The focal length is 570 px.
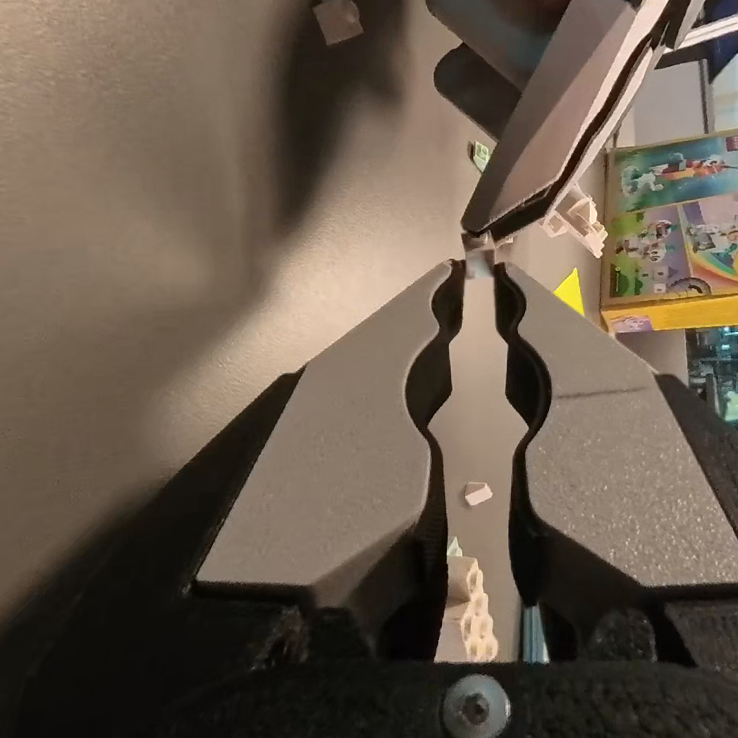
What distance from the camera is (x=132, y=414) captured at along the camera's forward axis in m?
0.109

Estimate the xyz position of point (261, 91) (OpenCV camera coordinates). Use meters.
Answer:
(-0.024, -0.065, 0.134)

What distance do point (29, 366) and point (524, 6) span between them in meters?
0.137

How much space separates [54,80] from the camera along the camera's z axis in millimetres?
98

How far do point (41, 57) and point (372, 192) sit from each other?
3.60 inches

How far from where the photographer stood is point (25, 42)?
95mm

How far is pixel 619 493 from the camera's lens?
71 mm

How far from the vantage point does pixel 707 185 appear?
449mm

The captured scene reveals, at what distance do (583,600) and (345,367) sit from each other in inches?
2.07

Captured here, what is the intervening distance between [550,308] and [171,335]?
0.236 feet

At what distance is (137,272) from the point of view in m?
0.110

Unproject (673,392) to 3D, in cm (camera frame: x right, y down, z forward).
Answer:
(4.9, 0.4, 8.4)

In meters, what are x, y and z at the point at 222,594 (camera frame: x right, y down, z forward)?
(-0.015, 0.025, 0.071)

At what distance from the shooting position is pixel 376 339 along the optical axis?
106mm

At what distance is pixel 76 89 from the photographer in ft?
0.331

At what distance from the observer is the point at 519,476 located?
77 mm

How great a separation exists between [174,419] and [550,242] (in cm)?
28.1
